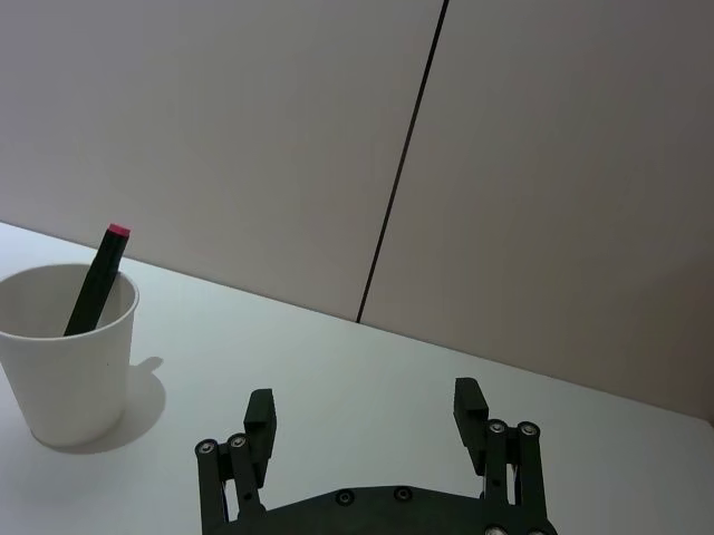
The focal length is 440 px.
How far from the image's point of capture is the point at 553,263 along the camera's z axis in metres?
0.439

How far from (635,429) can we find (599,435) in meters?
0.051

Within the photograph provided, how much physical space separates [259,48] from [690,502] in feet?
1.924

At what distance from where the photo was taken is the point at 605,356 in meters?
0.481

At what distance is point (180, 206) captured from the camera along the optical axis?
489mm

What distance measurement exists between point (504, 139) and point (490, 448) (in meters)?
0.316

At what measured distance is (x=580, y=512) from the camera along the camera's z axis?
0.381 m

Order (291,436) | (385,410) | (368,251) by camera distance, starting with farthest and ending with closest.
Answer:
1. (368,251)
2. (385,410)
3. (291,436)

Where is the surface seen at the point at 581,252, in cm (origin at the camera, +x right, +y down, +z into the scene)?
(22.3, -1.5, 42.7)

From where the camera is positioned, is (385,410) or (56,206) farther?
(56,206)

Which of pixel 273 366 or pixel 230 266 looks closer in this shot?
pixel 273 366

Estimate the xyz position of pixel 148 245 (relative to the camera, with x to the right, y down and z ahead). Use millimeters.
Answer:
(-244, -26, 520)

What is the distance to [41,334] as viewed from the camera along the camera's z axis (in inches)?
12.41

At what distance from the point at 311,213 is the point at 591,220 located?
273mm

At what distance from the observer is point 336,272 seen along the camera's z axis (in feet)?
1.620

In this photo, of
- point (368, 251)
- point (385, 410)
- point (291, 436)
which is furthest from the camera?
point (368, 251)

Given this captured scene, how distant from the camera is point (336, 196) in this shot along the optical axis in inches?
17.73

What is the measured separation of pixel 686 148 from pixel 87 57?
55.4 centimetres

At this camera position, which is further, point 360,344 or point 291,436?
point 360,344

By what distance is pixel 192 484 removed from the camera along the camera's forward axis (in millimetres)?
323

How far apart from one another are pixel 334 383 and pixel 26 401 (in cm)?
24.7

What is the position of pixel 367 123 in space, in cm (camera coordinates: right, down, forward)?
(1.3, -13.5, 41.0)

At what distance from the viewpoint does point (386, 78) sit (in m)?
0.388
